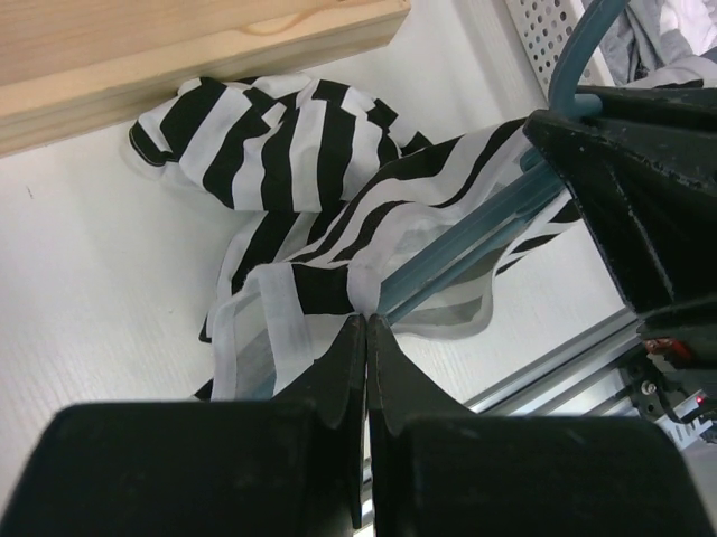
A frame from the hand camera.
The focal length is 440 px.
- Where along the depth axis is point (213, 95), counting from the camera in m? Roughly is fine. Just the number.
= 0.28
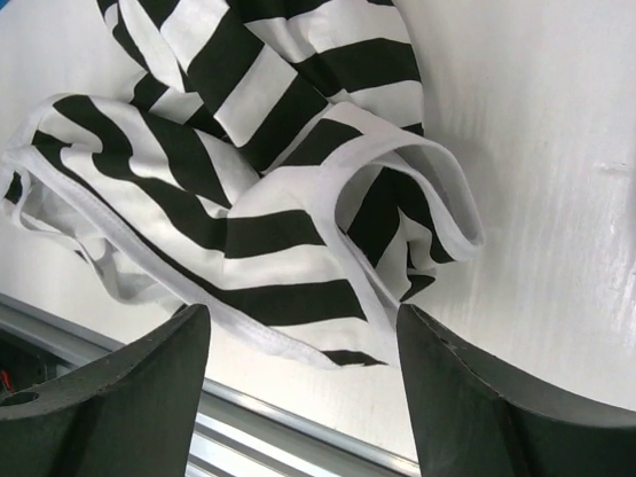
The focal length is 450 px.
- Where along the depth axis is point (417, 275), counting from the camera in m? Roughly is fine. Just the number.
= 0.22
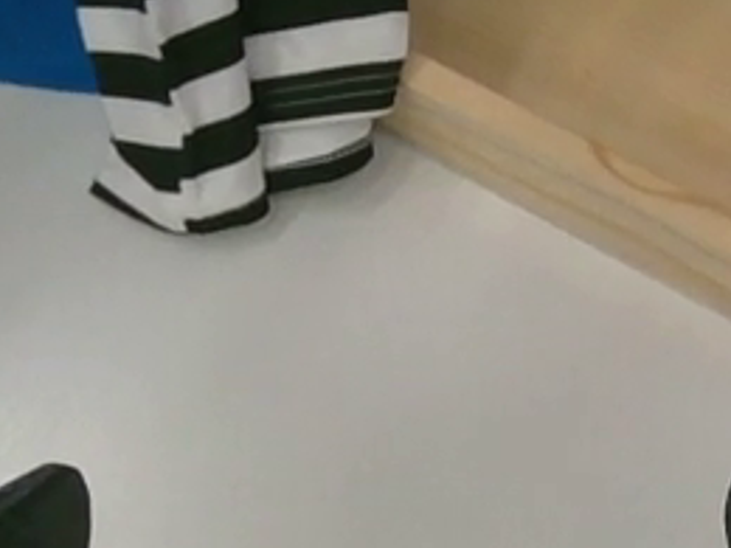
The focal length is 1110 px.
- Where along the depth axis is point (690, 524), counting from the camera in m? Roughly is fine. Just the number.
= 0.42
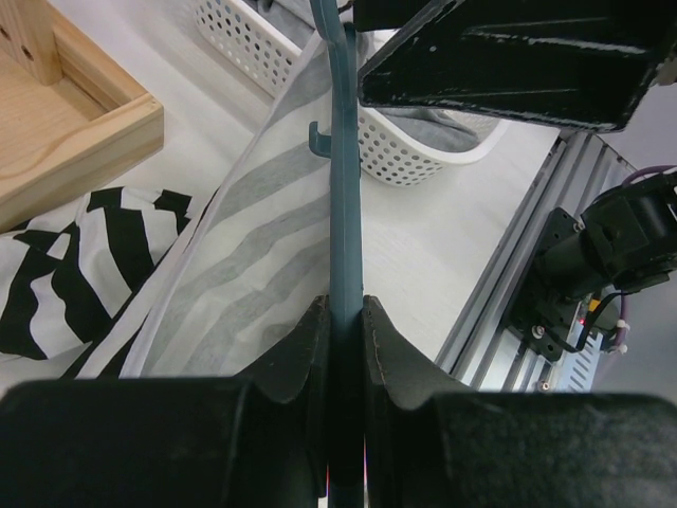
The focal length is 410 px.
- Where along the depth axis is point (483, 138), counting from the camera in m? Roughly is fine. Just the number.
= 0.39
